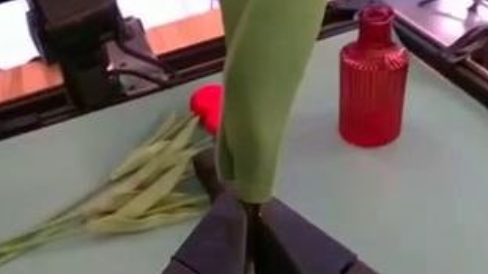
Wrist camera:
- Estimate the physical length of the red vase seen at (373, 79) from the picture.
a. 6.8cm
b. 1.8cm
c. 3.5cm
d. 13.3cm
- d.
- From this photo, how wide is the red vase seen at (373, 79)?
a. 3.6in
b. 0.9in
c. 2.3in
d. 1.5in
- c.
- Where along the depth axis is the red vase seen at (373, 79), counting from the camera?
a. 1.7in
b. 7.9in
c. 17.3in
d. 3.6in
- c.
